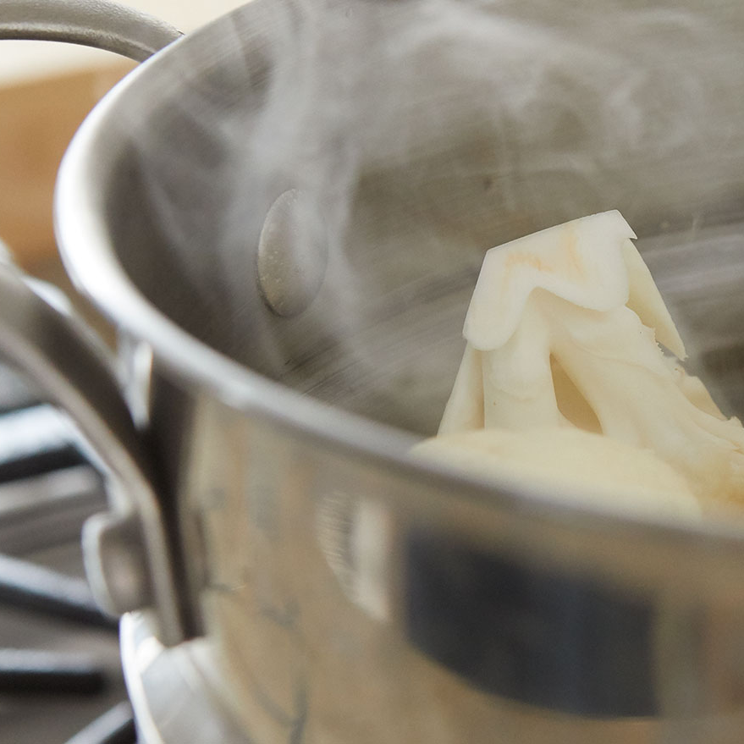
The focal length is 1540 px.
Length of the rivet on pot located at (290, 256)? Report lengths in cm. A rough figure will do. Reply in plain English.
=> The object referred to as the rivet on pot located at (290, 256) is roughly 2 centimeters long.
What is the Euclidean distance between the rivet on pot located at (290, 256) and the white cauliflower located at (603, 364)? Report lengths in cm. A rough figure will do. Reply in plain English.
=> The Euclidean distance from the rivet on pot located at (290, 256) to the white cauliflower located at (603, 364) measures 5 centimeters.
